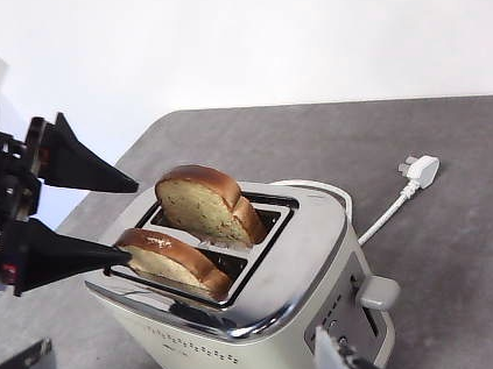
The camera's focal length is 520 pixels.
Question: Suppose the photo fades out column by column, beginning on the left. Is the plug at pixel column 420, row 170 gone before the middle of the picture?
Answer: No.

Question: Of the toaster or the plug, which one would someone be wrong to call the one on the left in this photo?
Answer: The plug.

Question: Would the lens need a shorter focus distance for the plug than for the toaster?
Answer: No.

